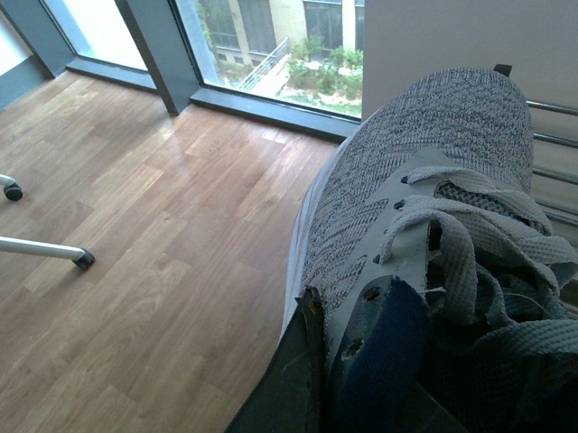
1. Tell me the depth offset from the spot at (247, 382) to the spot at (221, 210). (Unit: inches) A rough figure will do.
around 12 inches
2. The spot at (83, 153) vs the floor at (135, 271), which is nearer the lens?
the floor at (135, 271)
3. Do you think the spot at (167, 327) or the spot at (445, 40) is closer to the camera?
the spot at (445, 40)
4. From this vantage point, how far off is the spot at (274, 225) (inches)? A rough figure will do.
around 40 inches
